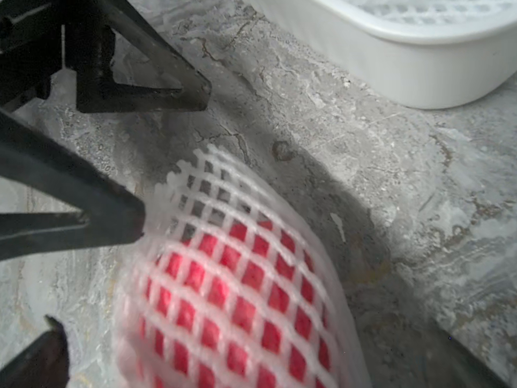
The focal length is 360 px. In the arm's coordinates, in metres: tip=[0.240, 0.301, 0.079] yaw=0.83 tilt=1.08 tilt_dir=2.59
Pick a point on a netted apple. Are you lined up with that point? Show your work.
Netted apple: pixel (238, 322)
Spot straight below the gripper: (252, 353)
Offset right in the picture: about -0.005 m
Offset up in the picture: about 0.007 m
Picture right, in the arm's axes = (cos(yaw), sin(yaw)) = (cos(0.83), sin(0.83)) = (0.675, 0.738)
Picture up, in the arm's axes = (-sin(yaw), cos(yaw)) = (-0.738, 0.675)
Move = offset right * picture right + offset up * picture up = -0.005 * (0.675, 0.738) + 0.007 * (-0.738, 0.675) = (-0.009, 0.001) m
Target = tip + move = (0.240, 0.301) + (-0.009, 0.001) = (0.231, 0.302) m
Length of the move = sqrt((-0.009)^2 + 0.001^2) = 0.009 m
Lined up (within 0.02 m)? 0.009 < 0.02, so yes
